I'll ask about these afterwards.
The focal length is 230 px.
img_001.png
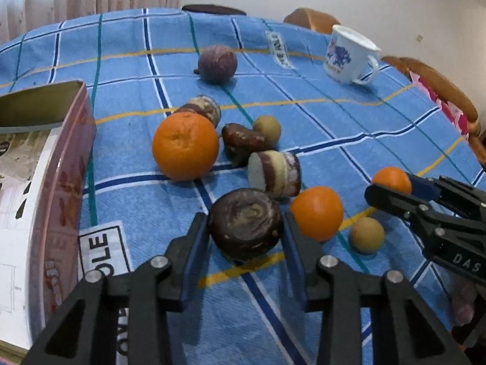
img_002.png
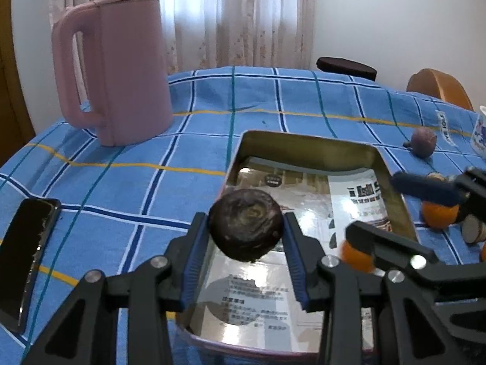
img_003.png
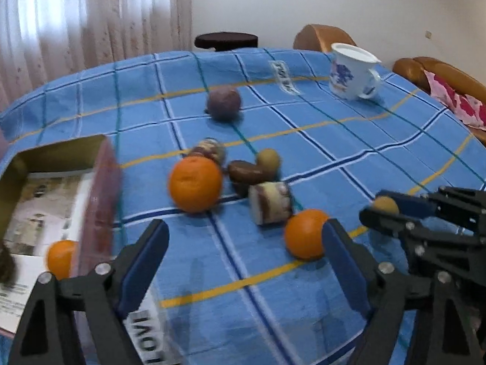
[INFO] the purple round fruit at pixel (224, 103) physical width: 49 mm
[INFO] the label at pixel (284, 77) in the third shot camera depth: 422 mm
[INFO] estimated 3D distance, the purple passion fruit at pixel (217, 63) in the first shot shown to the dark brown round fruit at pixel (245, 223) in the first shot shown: 199 mm
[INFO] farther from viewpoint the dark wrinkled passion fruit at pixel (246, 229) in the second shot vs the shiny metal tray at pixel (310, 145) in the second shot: the shiny metal tray
